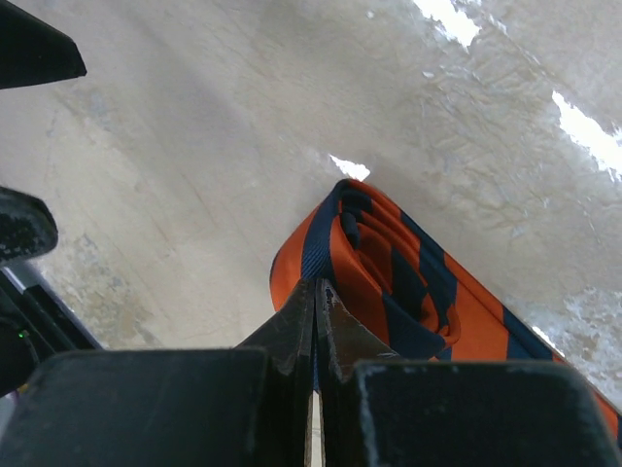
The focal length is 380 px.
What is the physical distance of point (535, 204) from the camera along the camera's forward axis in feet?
0.51

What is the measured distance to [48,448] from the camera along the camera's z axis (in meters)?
0.03

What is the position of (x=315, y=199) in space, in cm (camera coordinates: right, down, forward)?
(-0.2, -2.0, 19.8)

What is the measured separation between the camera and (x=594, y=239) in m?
0.15

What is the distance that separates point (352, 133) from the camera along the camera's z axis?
180mm

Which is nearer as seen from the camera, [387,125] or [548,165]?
[548,165]

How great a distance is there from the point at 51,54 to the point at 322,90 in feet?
0.35

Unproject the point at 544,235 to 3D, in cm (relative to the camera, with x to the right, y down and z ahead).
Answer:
(9.4, -0.1, 15.8)

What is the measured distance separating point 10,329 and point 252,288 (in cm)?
25.3

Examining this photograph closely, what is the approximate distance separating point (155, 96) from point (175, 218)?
74mm

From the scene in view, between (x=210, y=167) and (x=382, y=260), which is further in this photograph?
(x=210, y=167)

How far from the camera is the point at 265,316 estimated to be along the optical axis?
0.23 meters

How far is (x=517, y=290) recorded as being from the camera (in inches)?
6.64

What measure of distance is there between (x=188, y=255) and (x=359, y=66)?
156 millimetres

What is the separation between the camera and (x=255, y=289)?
0.764 ft

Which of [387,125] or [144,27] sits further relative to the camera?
[144,27]

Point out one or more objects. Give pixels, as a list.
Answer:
- tie (398, 277)

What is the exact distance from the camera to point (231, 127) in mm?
207
